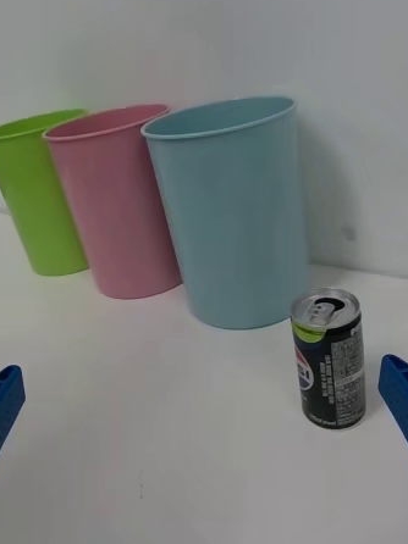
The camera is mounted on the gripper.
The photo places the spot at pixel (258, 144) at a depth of 43.0 centimeters.
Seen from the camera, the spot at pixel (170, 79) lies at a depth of 62.1 centimeters.
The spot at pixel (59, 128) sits 62.5 centimeters from the camera.
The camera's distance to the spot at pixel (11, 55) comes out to 78.7 centimeters.
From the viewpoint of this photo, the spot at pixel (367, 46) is 46.4 centimeters away.
